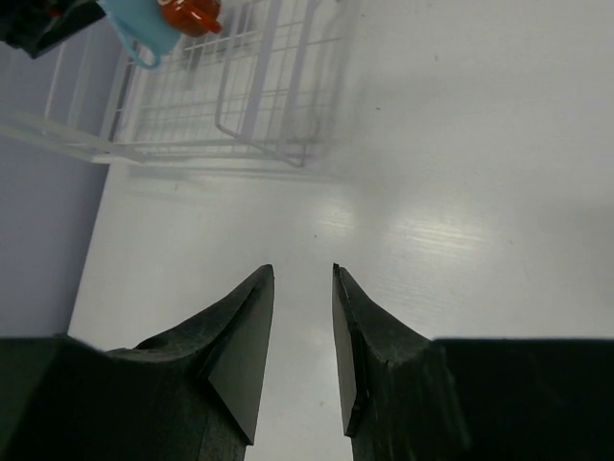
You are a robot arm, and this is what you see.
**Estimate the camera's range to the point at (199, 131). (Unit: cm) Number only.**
58.5

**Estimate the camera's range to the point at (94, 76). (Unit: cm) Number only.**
63.6

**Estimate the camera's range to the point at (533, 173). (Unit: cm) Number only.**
32.2

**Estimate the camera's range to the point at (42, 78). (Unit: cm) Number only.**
63.9

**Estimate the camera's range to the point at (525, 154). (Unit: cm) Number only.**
32.8

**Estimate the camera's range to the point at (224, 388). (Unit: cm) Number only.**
7.9

